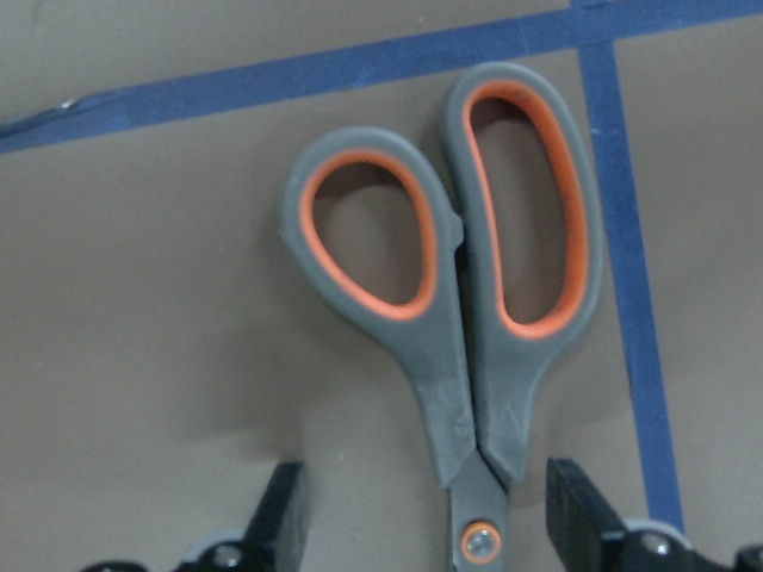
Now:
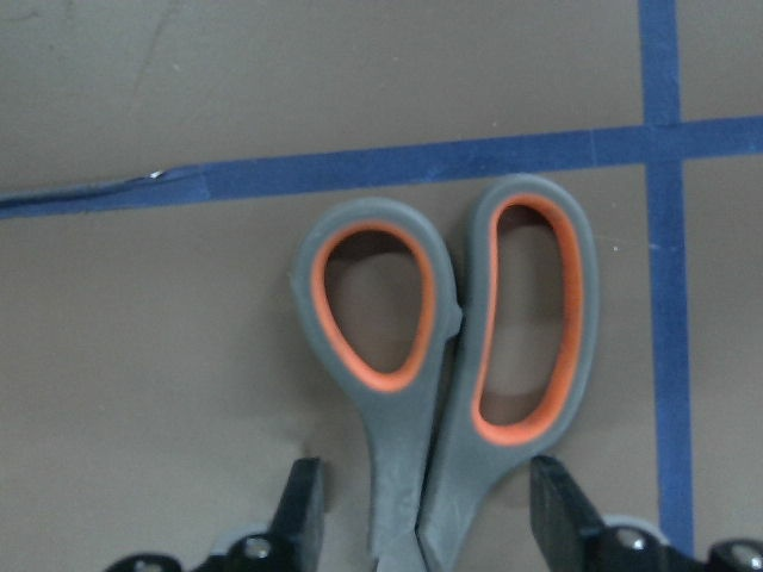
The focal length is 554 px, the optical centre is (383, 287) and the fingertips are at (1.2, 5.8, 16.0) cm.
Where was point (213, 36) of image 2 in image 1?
out of view
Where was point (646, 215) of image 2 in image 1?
[585, 99]
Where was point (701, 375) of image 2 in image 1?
[657, 256]
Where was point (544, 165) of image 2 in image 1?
[476, 58]
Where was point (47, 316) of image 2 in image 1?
out of view
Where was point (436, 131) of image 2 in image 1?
[362, 33]
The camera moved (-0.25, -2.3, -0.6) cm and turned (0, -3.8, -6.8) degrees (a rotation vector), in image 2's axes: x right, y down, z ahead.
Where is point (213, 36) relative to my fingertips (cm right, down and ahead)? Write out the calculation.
Same point in image 1: out of view, so can't triangulate
Estimated depth ≈ 14.2 cm
Right of the camera = (x - centre x) * depth / focal length = (213 - 383) * 14.2 / 554 = -4.4 cm
Down from the camera = (y - centre y) * depth / focal length = (36 - 287) * 14.2 / 554 = -6.4 cm
From the fingertips = (right, down, depth) - fingertips = (-4.4, -6.4, 14.2) - (1.2, 5.8, 16.0) = (-5.6, -12.2, -1.8) cm
Between the fingers? no
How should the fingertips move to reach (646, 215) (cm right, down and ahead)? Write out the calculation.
Same point in image 1: (585, 99)
Lens distortion: small
Without the rotation = (585, 99) rotated by (0, 3.8, 6.8) degrees = (649, 122)
Parallax in y = 122 - 215 = -93 px
Pixels from centre = 122 - 287 = -165 px
Depth = (focal length * move down - pixels from centre * move ahead) / parallax = (554 * (-2.3) - (-165) * (-0.6)) / (-93) = (-1274.2 - 99) / (-93) = -1373.2 / (-93) = 14.8 cm
Right of the camera = (x - centre x) * depth / focal length = (646 - 383) * 14.8 / 554 = 7.0 cm
Down from the camera = (y - centre y) * depth / focal length = (215 - 287) * 14.8 / 554 = -1.9 cm
From the fingertips = (right, down, depth) - fingertips = (7.0, -1.9, 14.8) - (1.2, 5.8, 16.0) = (5.8, -7.7, -1.2) cm
Between the fingers? no
